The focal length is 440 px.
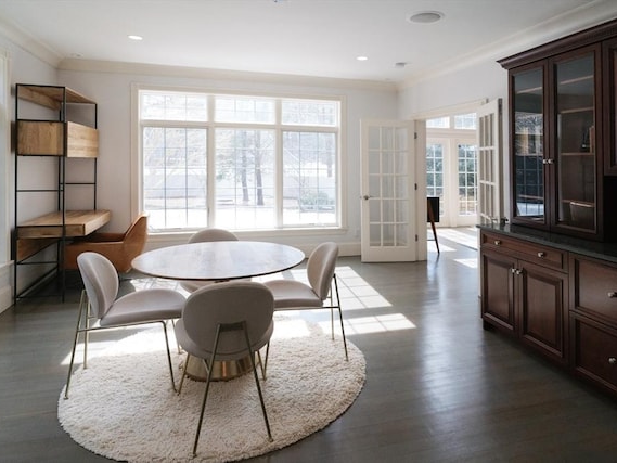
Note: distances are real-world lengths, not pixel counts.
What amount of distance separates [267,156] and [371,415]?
4712 mm

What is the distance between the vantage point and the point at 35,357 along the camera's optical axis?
3119mm

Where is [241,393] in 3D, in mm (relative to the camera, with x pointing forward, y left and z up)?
(2526, 380, -915)

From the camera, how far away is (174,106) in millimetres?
6051

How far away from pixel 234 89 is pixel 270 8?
255 cm

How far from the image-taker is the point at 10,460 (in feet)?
6.49

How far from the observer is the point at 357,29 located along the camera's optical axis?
420 cm

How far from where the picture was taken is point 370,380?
107 inches

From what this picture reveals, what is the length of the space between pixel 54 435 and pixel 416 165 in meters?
5.47

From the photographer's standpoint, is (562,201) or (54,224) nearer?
(562,201)

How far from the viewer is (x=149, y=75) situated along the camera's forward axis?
5798mm

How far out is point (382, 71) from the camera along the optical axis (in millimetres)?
5887

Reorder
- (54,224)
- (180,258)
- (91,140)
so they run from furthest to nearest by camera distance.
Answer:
(91,140) > (54,224) > (180,258)

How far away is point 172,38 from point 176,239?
2.57 metres

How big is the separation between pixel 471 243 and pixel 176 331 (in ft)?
22.0

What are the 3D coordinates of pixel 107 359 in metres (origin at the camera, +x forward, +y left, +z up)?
(3.04, 1.35, -0.86)

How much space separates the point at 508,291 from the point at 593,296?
0.78 m

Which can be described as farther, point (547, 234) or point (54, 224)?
point (54, 224)

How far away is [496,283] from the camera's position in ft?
11.0

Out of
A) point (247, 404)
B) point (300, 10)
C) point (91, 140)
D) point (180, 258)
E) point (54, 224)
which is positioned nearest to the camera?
point (247, 404)

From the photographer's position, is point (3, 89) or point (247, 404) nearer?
point (247, 404)

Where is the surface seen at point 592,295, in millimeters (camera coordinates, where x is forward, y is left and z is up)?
(2455, -1590, -358)

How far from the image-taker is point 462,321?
3786 millimetres
